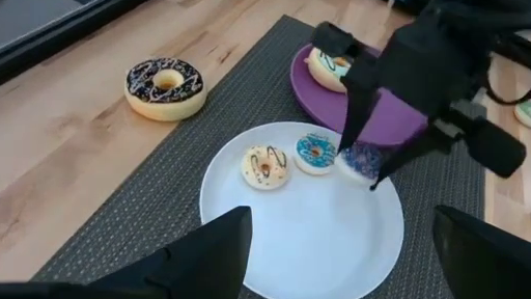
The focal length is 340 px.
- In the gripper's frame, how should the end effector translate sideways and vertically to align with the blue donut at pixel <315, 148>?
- Move 1.0cm left and 5.3cm down.
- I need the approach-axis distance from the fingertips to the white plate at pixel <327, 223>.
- Roughly 19.6cm ahead of the tips.
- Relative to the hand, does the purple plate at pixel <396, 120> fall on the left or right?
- Confirmed: right.
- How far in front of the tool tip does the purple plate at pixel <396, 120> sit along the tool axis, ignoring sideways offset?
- About 34.5cm along the axis.
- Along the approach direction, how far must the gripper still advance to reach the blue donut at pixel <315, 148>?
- Close to 25.1cm.
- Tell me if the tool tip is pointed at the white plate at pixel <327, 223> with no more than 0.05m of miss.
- Nope
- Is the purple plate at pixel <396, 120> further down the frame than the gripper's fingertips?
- Nope.
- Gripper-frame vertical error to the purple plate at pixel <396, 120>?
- You'd move 4.3cm down.
